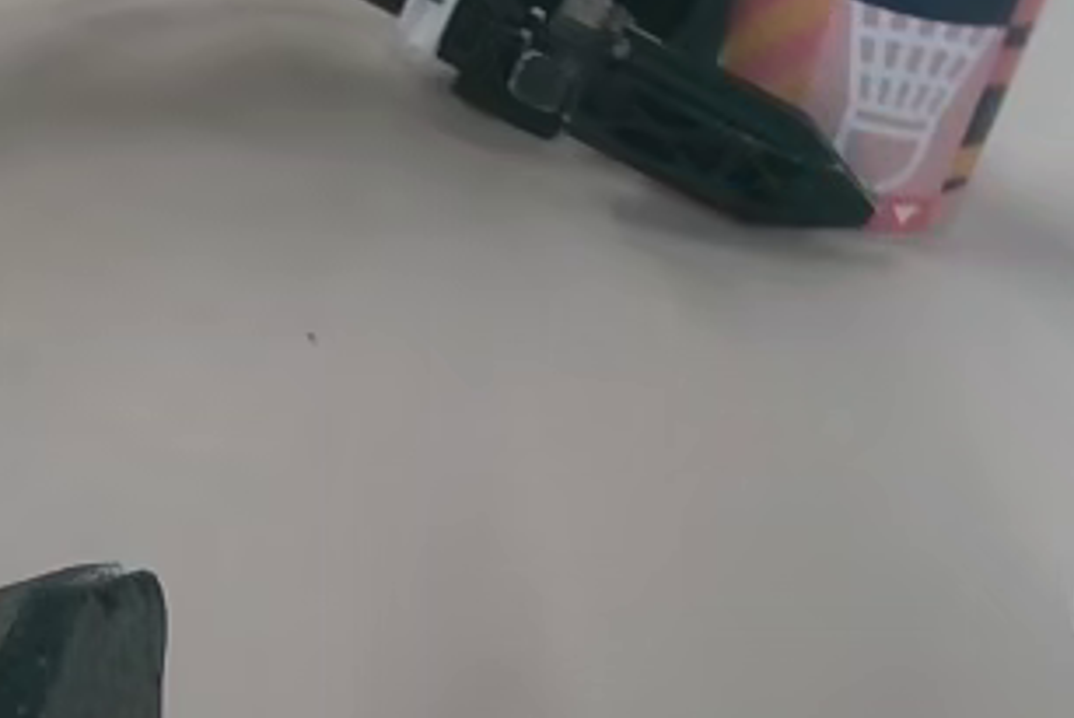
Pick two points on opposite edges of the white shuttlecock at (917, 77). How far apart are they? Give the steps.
Actual span ≈ 3.6 cm
Edge pixels: (900, 179), (928, 21)
Apparent span = √((928 - 900)² + (179 - 21)²) = 160 px
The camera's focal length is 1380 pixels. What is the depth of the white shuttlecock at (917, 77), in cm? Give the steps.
Distance from the camera = focal length × actual span / apparent span = 1380 × 3.6 / 160 = 31.1 cm
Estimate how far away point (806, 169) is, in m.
0.303
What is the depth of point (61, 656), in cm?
7.7
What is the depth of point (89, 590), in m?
0.084
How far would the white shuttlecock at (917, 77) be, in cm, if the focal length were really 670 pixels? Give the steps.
Distance from the camera = focal length × actual span / apparent span = 670 × 3.6 / 160 = 15.1 cm
